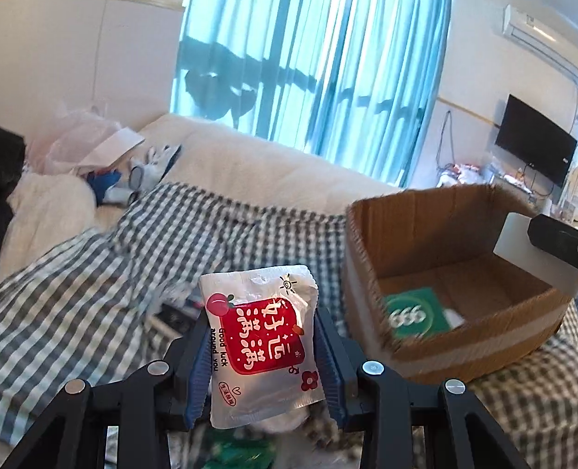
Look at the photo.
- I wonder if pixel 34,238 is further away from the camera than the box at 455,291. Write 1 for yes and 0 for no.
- 0
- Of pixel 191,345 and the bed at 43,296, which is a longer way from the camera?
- The bed at 43,296.
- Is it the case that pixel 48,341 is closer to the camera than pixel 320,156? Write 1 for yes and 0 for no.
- 1
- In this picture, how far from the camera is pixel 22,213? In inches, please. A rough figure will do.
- 12 inches.
